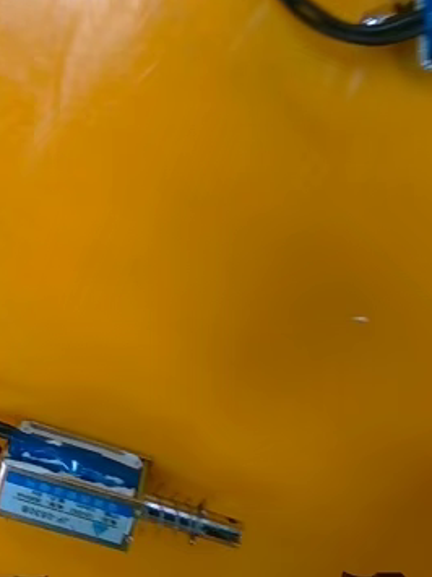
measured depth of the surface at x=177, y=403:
14 centimetres
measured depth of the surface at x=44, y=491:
12 centimetres
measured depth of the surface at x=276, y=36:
11 centimetres
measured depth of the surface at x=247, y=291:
13 centimetres
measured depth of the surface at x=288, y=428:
14 centimetres
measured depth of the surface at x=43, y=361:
13 centimetres
